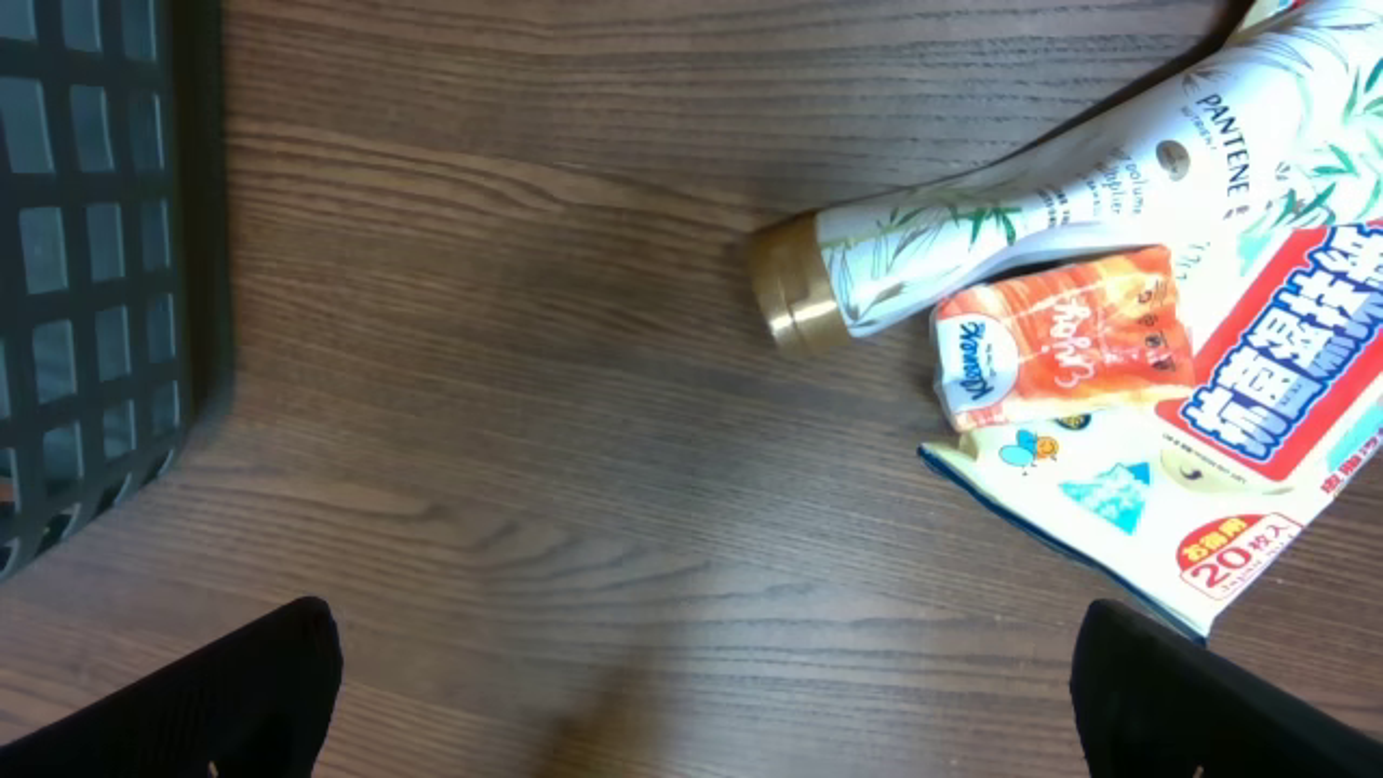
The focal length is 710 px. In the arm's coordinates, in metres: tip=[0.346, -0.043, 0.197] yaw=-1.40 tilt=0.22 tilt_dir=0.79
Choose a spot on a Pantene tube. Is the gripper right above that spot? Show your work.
Pantene tube: pixel (1159, 173)
Going straight down, the gripper lands at: (755, 338)
Error right in the picture ≈ 0.117 m
Error up in the picture ≈ 0.066 m
Picture right, in the arm's axes = (cos(yaw), sin(yaw)) = (cos(-1.40), sin(-1.40)) = (0.170, -0.985)
Picture up, in the arm's axes = (-sin(yaw), cos(yaw)) = (0.985, 0.170)
Move = error right * picture right + error up * picture up = 0.117 * (0.170, -0.985) + 0.066 * (0.985, 0.170) = (0.085, -0.104) m
New position = tip + move = (0.346, -0.043) + (0.085, -0.104) = (0.431, -0.147) m
Length of the move = sqrt(0.085^2 + (-0.104)^2) = 0.134 m
Lined up (within 0.02 m)? 0.134 >= 0.02, so no
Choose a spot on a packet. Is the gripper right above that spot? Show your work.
Packet: pixel (1059, 342)
Going straight down, the gripper lands at: (755, 338)
Error right in the picture ≈ 0.104 m
Error up in the picture ≈ 0.013 m
Picture right, in the arm's axes = (cos(yaw), sin(yaw)) = (cos(-1.40), sin(-1.40)) = (0.170, -0.985)
Picture up, in the arm's axes = (-sin(yaw), cos(yaw)) = (0.985, 0.170)
Move = error right * picture right + error up * picture up = 0.104 * (0.170, -0.985) + 0.013 * (0.985, 0.170) = (0.030, -0.100) m
New position = tip + move = (0.346, -0.043) + (0.030, -0.100) = (0.376, -0.143) m
Length of the move = sqrt(0.030^2 + (-0.100)^2) = 0.104 m
Lined up (within 0.02 m)? 0.104 >= 0.02, so no
